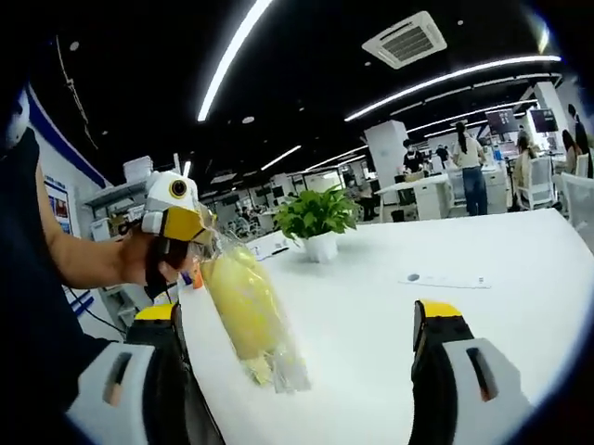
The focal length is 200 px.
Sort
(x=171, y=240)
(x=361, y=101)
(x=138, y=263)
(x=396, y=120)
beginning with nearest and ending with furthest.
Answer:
(x=171, y=240), (x=138, y=263), (x=361, y=101), (x=396, y=120)

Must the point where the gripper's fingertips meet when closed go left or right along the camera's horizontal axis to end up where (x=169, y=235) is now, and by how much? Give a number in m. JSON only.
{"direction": "left", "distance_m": 0.120}

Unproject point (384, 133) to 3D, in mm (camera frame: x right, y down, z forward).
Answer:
(2514, -2479, 4929)

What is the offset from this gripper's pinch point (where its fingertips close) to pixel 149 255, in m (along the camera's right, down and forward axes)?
(-0.205, -0.007, 0.070)

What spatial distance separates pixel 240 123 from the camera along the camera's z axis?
3.33 metres

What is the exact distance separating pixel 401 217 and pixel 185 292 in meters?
3.58

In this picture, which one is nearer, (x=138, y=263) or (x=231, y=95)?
(x=138, y=263)

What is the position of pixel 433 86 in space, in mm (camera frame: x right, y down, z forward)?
(3008, -2941, 2788)

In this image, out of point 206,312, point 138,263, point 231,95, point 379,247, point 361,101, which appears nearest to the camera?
point 138,263

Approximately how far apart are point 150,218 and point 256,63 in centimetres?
261.1

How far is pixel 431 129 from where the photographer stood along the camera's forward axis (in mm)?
4720

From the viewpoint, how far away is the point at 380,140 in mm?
5084

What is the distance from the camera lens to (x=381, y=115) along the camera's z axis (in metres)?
4.49

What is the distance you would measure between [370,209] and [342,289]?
166.14 inches

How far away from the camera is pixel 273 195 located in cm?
554.9

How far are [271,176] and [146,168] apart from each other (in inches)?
161.22

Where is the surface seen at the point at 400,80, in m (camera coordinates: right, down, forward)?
(1.899, -2.586, 2.583)

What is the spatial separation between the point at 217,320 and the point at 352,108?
4.51 m

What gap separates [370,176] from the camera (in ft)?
18.32

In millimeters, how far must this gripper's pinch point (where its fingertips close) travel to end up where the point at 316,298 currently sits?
475

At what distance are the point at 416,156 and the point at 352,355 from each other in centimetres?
434.7

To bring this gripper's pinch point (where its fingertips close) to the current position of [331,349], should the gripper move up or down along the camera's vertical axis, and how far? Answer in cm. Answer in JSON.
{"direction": "down", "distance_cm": 21.4}

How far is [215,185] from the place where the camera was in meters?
5.45

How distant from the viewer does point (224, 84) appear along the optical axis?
2.07 m

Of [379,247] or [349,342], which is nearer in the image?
[349,342]

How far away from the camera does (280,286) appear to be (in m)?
0.72

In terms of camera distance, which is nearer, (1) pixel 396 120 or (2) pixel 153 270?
(2) pixel 153 270
